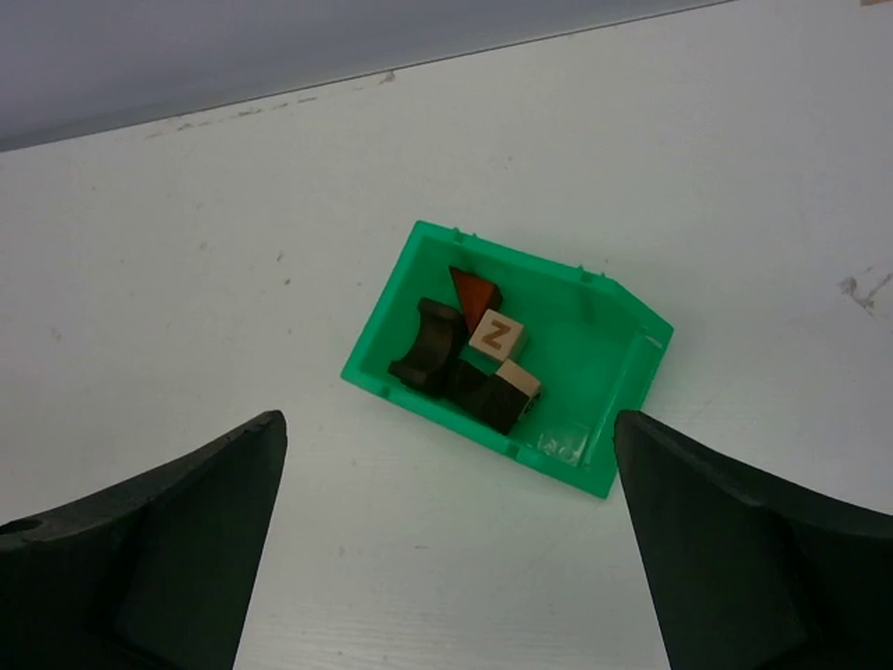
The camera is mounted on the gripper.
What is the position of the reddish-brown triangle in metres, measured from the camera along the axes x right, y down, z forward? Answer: (0.015, -0.035, 0.392)
